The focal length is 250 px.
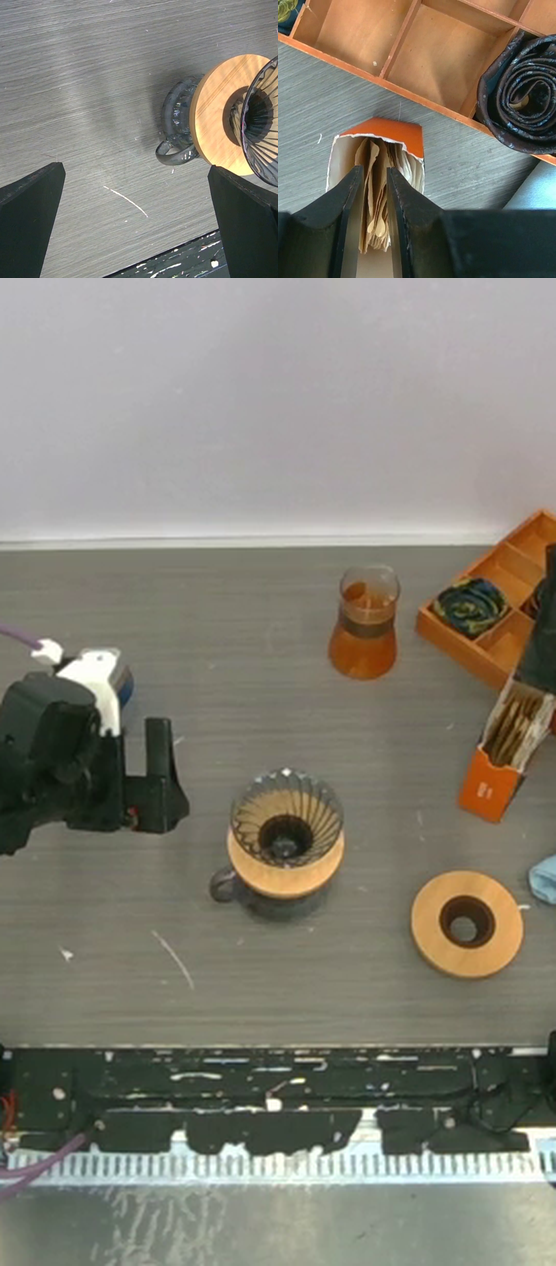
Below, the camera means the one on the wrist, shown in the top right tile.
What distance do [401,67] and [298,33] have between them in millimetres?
102

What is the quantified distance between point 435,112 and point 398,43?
0.277 feet

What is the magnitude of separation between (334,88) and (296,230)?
0.242 m

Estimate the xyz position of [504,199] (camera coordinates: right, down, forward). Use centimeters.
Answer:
(9.4, 6.6, 29.0)

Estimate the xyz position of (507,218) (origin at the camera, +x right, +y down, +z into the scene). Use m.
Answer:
(0.012, 0.011, 0.036)

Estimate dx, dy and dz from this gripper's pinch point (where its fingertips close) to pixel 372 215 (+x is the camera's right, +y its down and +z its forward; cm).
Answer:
(-0.5, 3.3, 2.2)

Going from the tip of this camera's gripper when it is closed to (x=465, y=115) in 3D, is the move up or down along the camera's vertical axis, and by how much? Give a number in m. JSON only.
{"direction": "up", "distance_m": 0.041}

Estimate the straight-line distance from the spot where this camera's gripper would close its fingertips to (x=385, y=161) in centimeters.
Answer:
2.0

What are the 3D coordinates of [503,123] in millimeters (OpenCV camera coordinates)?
(68, -12, 213)

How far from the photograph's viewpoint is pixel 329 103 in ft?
0.861

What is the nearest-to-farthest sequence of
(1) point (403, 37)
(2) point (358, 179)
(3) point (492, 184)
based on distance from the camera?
(2) point (358, 179), (1) point (403, 37), (3) point (492, 184)

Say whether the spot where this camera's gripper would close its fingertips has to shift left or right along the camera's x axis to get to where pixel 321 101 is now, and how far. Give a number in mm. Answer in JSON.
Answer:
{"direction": "left", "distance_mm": 78}

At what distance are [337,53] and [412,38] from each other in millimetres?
78

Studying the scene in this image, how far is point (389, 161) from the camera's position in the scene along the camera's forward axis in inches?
6.53

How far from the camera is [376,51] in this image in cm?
25.3

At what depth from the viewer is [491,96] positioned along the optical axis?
0.207 m

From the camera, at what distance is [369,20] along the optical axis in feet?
0.812

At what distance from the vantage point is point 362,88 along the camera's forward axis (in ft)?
0.858

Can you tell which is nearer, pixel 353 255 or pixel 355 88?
pixel 353 255

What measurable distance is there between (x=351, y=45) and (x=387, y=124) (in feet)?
0.327

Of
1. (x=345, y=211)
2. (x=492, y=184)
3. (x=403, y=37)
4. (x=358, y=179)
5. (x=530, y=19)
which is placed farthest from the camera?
(x=492, y=184)

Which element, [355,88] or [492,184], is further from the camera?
[492,184]

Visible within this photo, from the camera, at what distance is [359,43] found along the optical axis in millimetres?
251

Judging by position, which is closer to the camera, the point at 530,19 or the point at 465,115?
the point at 465,115

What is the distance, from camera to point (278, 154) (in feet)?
0.883

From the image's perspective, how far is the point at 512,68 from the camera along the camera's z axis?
0.202 metres

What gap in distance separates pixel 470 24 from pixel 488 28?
2.0 centimetres
